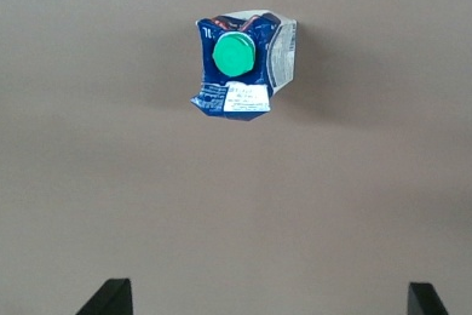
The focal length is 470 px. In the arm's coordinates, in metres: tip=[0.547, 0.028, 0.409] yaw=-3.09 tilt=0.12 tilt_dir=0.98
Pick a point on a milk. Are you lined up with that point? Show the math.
Milk: at (239, 64)
Spot straight below the gripper: (317, 100)
Gap right in the picture ~ -0.052 m
Gap up in the picture ~ 0.061 m
Picture right, in the arm's axes = (cos(yaw), sin(yaw)) = (cos(-3.09), sin(-3.09)) = (-0.999, -0.052)
Picture up, in the arm's axes = (-sin(yaw), cos(yaw)) = (0.052, -0.999)
Move = gap right * picture right + gap up * picture up = -0.052 * (-0.999, -0.052) + 0.061 * (0.052, -0.999) = (0.055, -0.058) m
Goal = tip + move = (0.547, 0.028) + (0.055, -0.058) = (0.602, -0.030) m
Distance to move = sqrt(0.055**2 + (-0.058)**2) = 0.080 m
Lined up (within 0.02 m)? 0.080 >= 0.02, so no
